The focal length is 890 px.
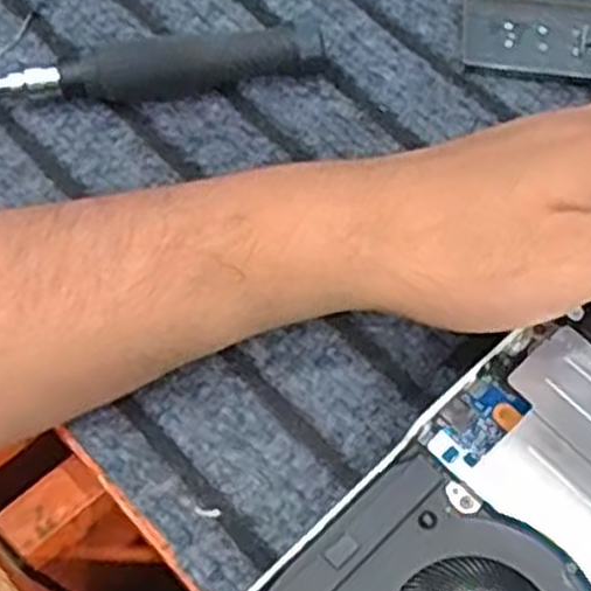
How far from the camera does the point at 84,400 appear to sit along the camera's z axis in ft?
0.872

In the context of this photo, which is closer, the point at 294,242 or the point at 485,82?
the point at 294,242

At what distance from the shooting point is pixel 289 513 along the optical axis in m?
0.271

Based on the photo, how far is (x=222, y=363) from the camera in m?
0.293

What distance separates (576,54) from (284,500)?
21.3 cm

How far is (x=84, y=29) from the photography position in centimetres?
35.6

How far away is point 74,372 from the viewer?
249mm

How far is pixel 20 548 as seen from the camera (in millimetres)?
292

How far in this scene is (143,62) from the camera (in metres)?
0.334

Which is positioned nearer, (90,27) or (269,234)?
(269,234)

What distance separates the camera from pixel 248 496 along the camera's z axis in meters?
0.274

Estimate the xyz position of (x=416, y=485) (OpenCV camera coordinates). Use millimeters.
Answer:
(35, 54, 253)

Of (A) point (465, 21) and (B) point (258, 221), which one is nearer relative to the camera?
(B) point (258, 221)

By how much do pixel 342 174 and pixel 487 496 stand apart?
10.2 cm

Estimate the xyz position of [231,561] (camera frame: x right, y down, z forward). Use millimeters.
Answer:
(-19, 79, 265)

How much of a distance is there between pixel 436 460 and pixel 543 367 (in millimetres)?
45

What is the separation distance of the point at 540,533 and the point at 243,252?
0.115m

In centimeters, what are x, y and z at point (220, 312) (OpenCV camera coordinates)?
(-2.1, 0.5, 25.0)

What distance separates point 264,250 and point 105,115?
0.406 feet

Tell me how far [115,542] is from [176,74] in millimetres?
181

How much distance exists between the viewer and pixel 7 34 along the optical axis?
35.5 centimetres
